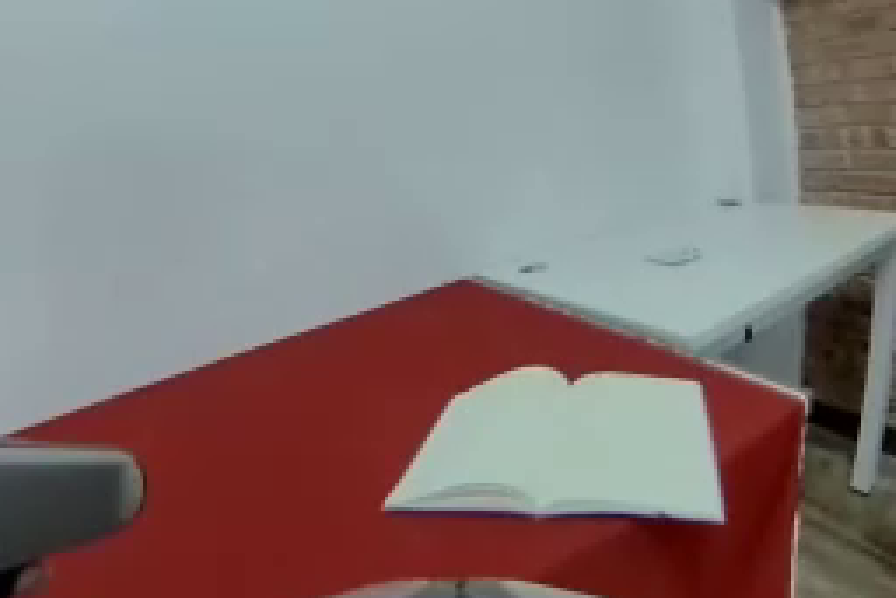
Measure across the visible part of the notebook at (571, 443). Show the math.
Physical size ≈ 29.2 cm
Endpoints: (423, 438), (710, 448)
Apparent size = √((710 - 423)² + (448 - 438)²) = 287 px
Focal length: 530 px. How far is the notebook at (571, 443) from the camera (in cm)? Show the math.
Distance = focal length · physical size / apparent size = 530 · 29.2 / 287 = 53.9 cm
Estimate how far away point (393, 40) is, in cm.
100.5
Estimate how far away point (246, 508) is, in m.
0.52
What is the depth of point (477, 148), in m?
1.13
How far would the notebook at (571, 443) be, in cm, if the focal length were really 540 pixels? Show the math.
Distance = focal length · physical size / apparent size = 540 · 29.2 / 287 = 54.9 cm
